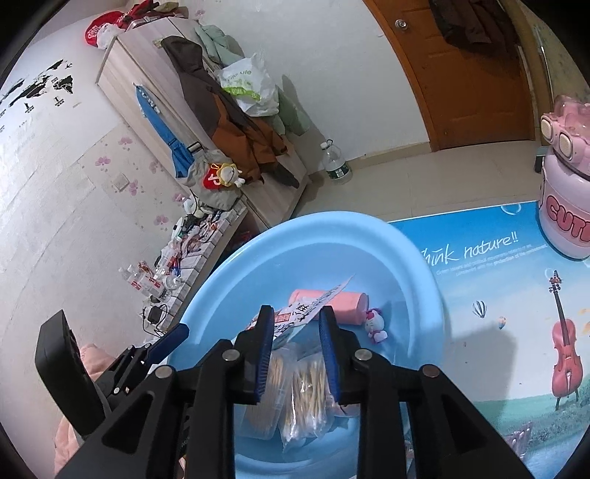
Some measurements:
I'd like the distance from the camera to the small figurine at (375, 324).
194 millimeters.
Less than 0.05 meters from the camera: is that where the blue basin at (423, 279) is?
Nope.
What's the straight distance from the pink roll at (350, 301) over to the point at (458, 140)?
1577 millimeters.
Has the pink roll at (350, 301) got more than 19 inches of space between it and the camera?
Nope.
